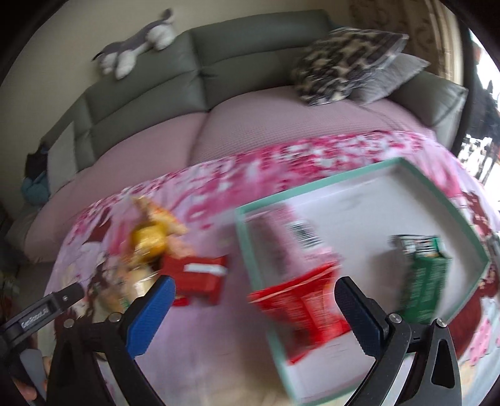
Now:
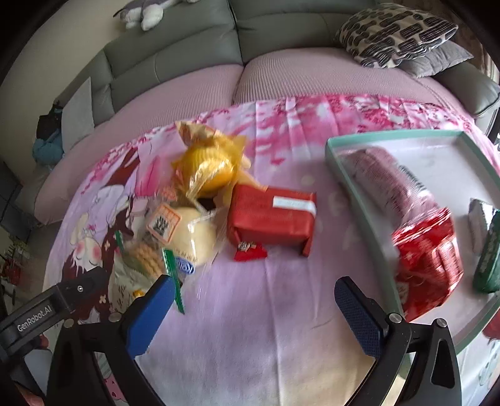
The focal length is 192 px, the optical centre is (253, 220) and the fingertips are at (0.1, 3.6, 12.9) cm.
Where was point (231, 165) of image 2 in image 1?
[161, 240]
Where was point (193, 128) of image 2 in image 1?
[142, 204]
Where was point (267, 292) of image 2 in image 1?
[190, 330]
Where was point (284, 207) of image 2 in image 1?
[193, 271]
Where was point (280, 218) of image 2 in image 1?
[191, 279]
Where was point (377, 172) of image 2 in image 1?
[267, 236]
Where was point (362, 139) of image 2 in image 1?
[273, 200]
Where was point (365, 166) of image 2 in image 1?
[260, 231]
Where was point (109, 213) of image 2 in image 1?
[91, 265]
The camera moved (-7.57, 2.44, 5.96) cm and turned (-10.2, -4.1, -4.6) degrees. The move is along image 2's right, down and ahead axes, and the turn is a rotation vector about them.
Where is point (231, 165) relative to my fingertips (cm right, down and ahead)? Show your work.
In image 1: (161, 240)
Lens distortion: too large to triangulate
Depth by eye ~ 15.9 cm
Right of the camera ~ -1.9 cm
Down from the camera ~ -4.7 cm
From the fingertips = (right, down, depth) - fingertips = (-1.9, -4.7, 15.9) - (0.1, 3.6, 12.9) = (-2.0, -8.3, 3.0) cm
Would the fingertips close on that exact spot? no
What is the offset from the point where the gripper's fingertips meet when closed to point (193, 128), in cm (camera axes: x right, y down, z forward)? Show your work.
In image 1: (142, 204)
Lens distortion: too large to triangulate
Depth by eye ~ 20.6 cm
Right of the camera ~ -7.2 cm
Down from the camera ~ -11.1 cm
From the fingertips = (right, down, depth) - fingertips = (-7.2, -11.1, 20.6) - (0.1, 3.6, 12.9) = (-7.3, -14.7, 7.7) cm
Would the fingertips close on that exact spot? no
